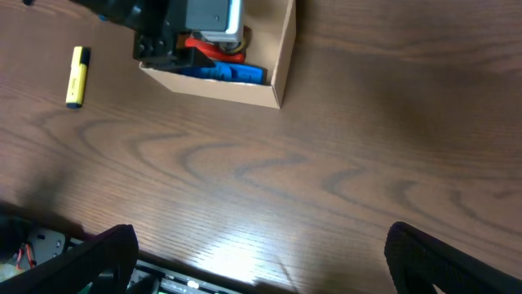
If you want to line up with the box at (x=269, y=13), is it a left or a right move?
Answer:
right
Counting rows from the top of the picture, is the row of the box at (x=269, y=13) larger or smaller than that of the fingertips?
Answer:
smaller
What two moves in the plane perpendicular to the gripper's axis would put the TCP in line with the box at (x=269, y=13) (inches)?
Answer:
0.6 inches to the right, then 3.5 inches up
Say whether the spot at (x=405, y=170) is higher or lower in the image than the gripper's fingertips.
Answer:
higher
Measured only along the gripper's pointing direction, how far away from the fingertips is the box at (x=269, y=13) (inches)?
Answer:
approximately 17.0 inches
